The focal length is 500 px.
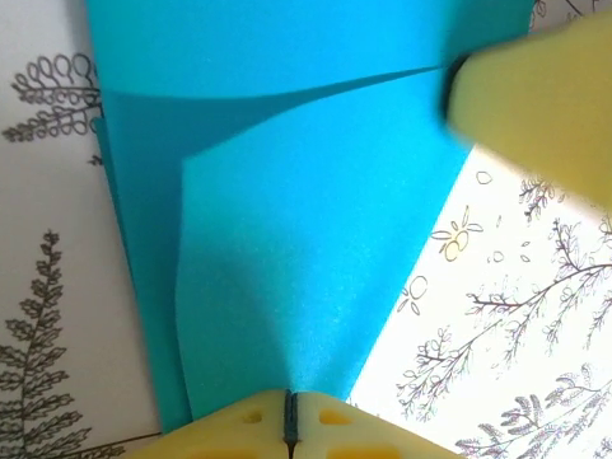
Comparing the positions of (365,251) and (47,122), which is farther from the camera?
(365,251)

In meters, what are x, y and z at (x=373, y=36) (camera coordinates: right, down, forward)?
(0.012, -0.034, 0.088)

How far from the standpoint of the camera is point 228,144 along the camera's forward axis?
0.075m

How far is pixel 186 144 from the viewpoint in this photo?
71 mm

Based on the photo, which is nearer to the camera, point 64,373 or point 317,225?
point 64,373

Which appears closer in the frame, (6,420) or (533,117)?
(6,420)

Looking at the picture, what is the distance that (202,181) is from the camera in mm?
73

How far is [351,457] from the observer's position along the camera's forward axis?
0.071 metres

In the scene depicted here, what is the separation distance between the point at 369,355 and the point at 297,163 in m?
0.047

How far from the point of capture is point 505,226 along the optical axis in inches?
5.10

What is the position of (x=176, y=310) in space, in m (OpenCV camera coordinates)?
(-0.020, 0.013, 0.075)

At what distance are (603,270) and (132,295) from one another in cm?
16.4

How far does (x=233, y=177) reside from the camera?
3.01 inches

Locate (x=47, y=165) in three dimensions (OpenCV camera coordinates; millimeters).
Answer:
(-32, -8, 60)

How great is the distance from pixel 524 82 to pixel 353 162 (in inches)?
1.28

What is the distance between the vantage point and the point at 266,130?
0.078m

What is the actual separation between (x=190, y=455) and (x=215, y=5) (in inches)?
2.50

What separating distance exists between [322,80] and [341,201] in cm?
2.2

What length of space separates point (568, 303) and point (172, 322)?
0.137m

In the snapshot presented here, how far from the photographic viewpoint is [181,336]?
0.077 m

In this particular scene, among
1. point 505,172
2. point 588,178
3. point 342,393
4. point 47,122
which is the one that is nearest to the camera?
point 47,122

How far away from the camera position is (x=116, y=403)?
0.073 metres

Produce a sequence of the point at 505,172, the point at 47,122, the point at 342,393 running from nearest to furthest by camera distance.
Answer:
the point at 47,122 < the point at 342,393 < the point at 505,172
